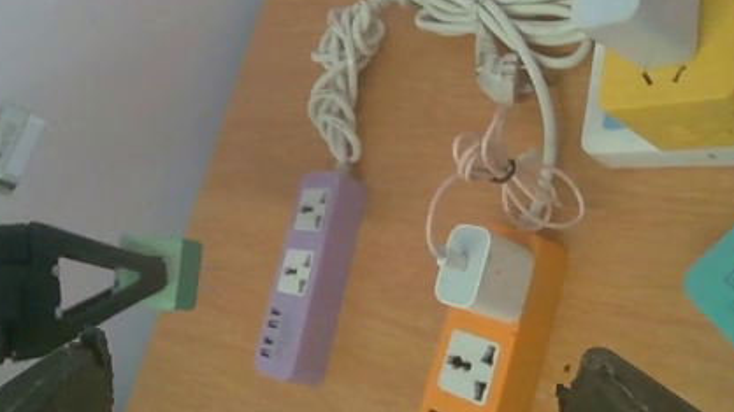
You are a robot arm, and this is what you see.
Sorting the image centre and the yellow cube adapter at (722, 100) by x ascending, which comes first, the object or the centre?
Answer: the centre
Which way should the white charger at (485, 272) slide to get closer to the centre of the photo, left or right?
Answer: left
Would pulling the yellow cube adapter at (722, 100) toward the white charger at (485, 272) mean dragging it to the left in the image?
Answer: yes
